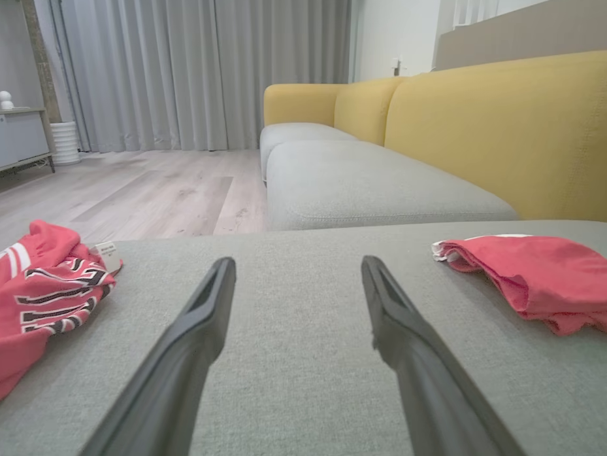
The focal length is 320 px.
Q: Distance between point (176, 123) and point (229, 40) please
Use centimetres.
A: Just about 103 cm.
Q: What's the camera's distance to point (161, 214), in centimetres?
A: The camera is 164 cm from point (161, 214).
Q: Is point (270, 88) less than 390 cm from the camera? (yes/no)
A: yes
